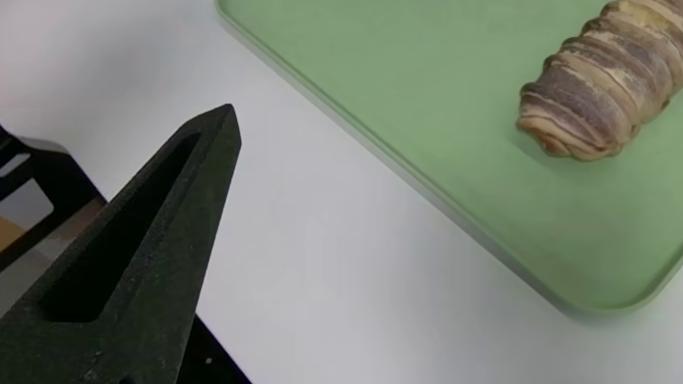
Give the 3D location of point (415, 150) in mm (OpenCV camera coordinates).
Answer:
(47, -26, 400)

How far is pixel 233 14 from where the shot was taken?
49.2 cm

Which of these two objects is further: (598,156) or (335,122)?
(335,122)

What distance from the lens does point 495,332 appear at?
34.1 centimetres

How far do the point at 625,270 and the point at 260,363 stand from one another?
0.673 ft

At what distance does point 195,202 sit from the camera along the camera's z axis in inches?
4.18

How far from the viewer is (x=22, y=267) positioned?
573 mm

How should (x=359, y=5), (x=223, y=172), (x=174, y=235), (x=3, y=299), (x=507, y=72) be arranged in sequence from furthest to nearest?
(x=3, y=299)
(x=359, y=5)
(x=507, y=72)
(x=223, y=172)
(x=174, y=235)

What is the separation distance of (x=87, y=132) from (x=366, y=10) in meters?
0.216

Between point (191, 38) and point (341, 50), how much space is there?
0.397 feet

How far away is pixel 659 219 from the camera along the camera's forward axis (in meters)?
0.339

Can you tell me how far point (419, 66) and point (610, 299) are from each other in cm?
19.3

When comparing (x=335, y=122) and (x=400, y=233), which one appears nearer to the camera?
(x=400, y=233)

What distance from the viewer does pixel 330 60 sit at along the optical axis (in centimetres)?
44.9

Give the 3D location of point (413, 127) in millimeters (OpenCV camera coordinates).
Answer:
(46, -41, 408)

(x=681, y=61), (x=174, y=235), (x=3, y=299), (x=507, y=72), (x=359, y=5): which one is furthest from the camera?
(x=3, y=299)

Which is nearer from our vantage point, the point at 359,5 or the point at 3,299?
the point at 359,5

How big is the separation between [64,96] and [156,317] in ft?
1.497

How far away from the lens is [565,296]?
331 millimetres

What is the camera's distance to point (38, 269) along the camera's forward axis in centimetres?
56.6

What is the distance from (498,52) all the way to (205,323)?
9.72 inches

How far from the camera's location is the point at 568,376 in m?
0.321

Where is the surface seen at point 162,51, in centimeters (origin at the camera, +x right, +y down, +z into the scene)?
(-13.2, -10.6, 49.9)
